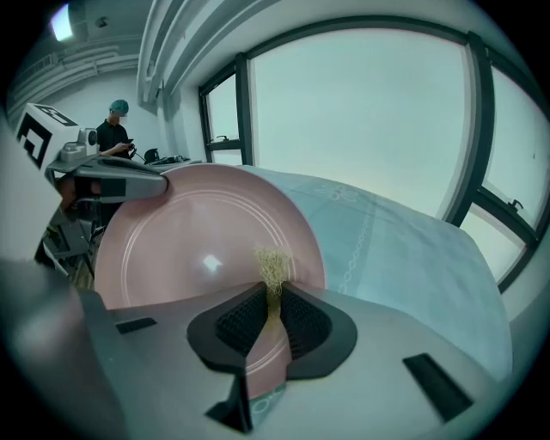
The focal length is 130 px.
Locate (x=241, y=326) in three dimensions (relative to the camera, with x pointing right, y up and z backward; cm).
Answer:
(-2.1, -6.9, -6.8)

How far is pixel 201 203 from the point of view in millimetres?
152

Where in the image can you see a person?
(117, 133)

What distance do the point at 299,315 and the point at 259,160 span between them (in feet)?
4.45

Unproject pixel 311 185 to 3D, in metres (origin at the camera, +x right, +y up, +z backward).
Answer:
(0.153, 0.139, -0.516)

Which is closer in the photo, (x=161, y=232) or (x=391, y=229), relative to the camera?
(x=161, y=232)

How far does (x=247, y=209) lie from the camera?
152mm

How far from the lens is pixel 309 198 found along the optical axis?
408 millimetres

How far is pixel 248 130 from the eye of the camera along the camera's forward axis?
1.08 metres

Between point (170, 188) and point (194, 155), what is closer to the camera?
point (170, 188)

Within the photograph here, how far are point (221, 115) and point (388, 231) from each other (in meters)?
1.88

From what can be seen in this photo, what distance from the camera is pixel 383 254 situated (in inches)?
8.03

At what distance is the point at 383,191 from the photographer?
25.80 inches

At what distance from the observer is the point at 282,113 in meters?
0.86

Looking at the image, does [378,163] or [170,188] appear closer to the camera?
[170,188]

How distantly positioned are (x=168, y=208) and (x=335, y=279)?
0.26 metres

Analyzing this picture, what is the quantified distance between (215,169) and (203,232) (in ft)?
0.26

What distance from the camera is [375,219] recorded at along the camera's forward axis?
11.93 inches
